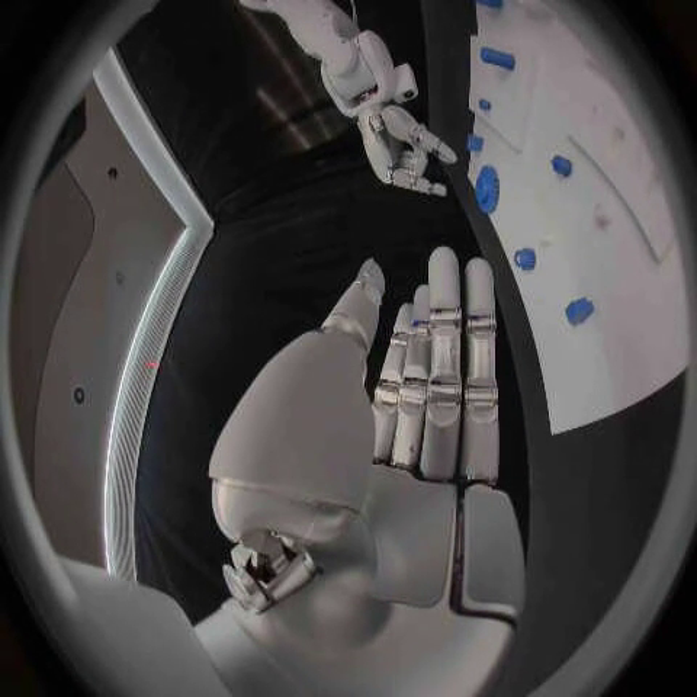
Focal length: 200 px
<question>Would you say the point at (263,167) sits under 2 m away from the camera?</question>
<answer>yes</answer>
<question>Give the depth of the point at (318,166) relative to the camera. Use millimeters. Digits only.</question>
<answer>1167</answer>
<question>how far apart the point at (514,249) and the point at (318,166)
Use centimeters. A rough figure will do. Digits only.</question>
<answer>144</answer>
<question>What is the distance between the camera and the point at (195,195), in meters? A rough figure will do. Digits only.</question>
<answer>1.07</answer>
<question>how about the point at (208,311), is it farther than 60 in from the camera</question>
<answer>no</answer>
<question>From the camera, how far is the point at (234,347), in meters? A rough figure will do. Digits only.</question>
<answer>0.80</answer>
